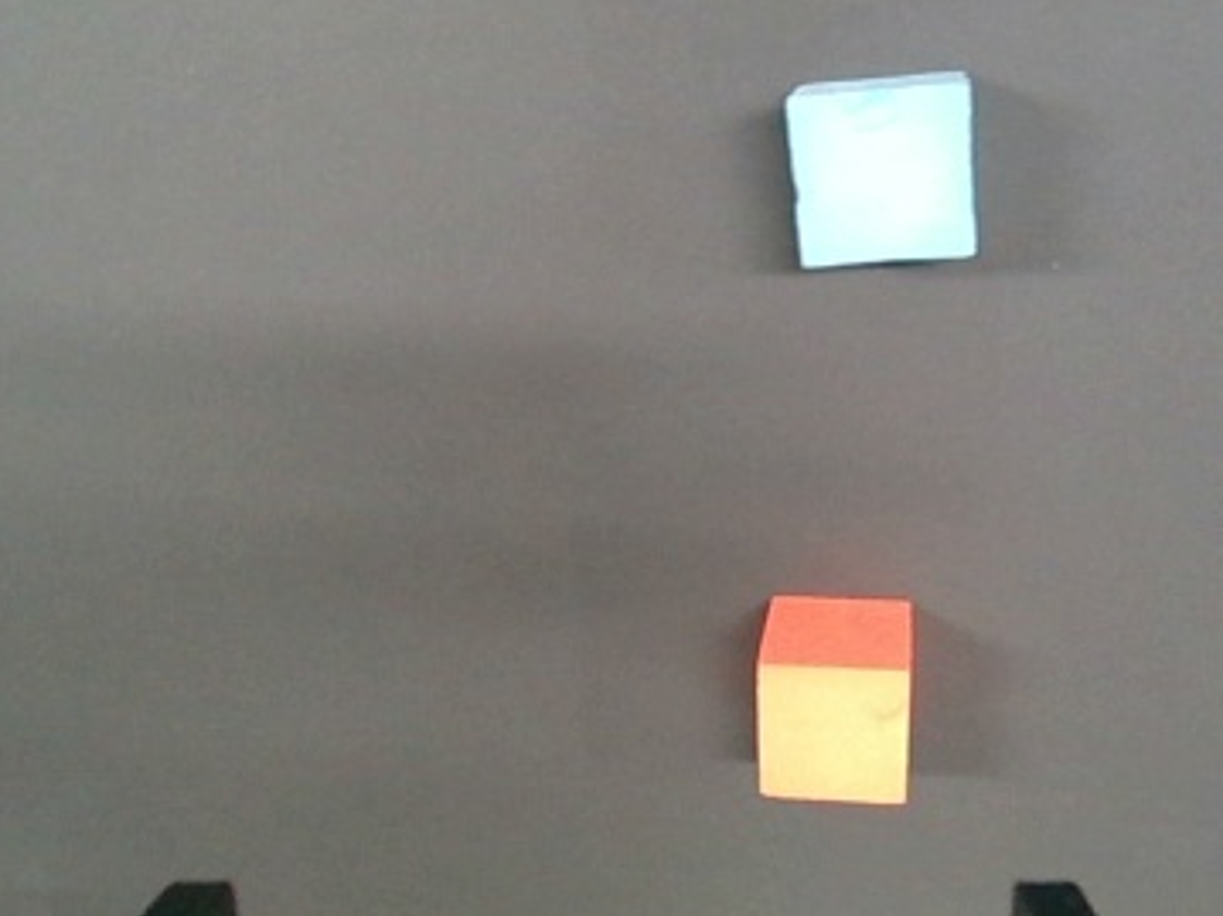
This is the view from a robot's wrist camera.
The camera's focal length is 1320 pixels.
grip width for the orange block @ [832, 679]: 0.06m
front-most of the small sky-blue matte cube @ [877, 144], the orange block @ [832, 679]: the small sky-blue matte cube
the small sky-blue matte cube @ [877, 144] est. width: 0.06m
